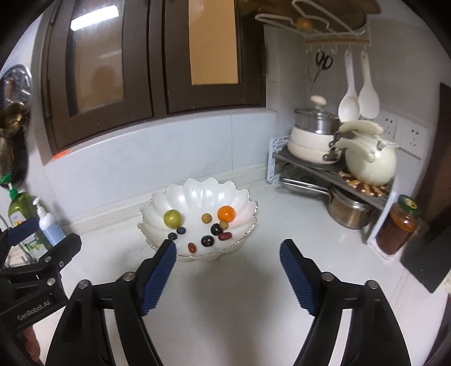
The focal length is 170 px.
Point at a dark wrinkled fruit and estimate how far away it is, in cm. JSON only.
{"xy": [207, 240], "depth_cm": 37.5}
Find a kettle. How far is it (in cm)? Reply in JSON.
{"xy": [370, 155], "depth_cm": 25.8}
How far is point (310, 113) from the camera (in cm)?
39.6
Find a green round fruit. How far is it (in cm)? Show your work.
Pixel: (172, 218)
Edges: (172, 209), (172, 229)
Size in pixels = 229 − 209 = 20 px
Real size ≈ 4.9 cm
Depth = focal length × real size ÷ size in pixels = 170 × 4.9 ÷ 20 = 41.7 cm
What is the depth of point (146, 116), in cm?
43.3
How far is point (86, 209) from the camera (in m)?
0.400
